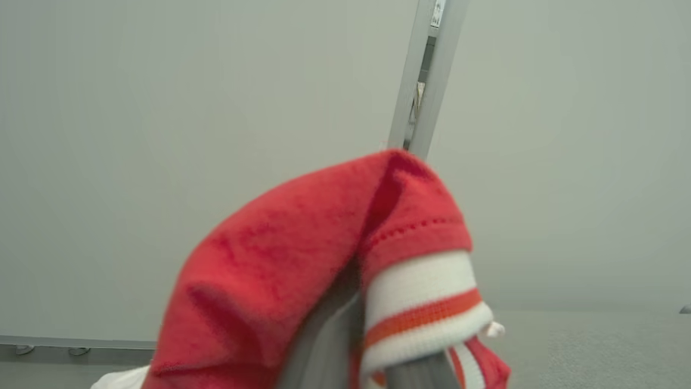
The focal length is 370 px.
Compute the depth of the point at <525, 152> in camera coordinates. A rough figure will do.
0.77 m
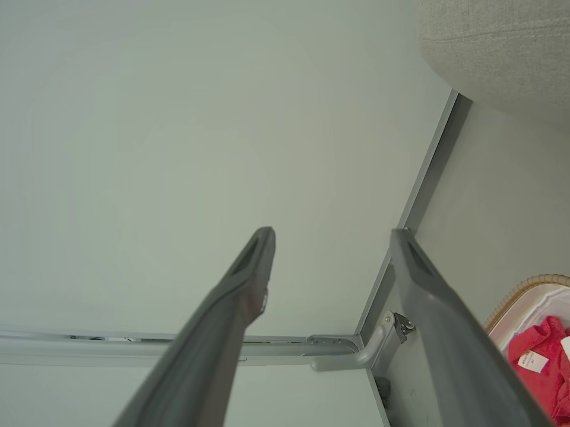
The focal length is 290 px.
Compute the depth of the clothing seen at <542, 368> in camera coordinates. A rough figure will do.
0.32 m
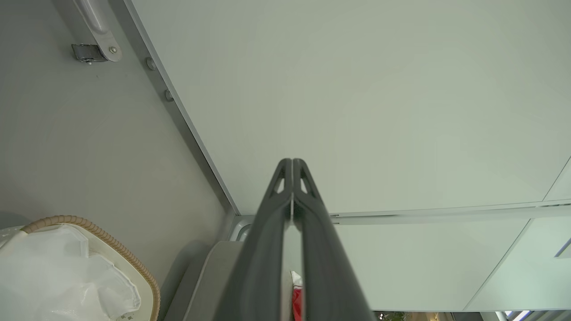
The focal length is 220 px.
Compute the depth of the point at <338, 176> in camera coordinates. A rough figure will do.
0.76 m
